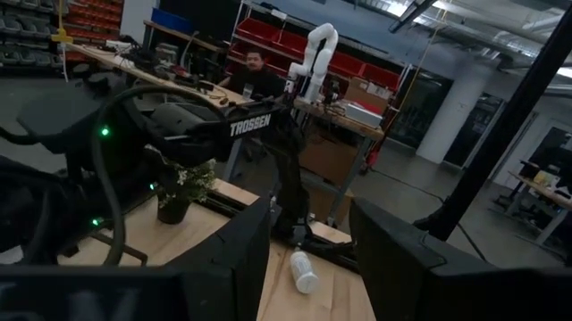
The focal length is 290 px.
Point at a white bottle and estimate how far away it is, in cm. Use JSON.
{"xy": [307, 280], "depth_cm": 64.3}
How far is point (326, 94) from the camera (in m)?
2.750
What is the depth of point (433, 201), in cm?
460.7
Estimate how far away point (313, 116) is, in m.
2.605
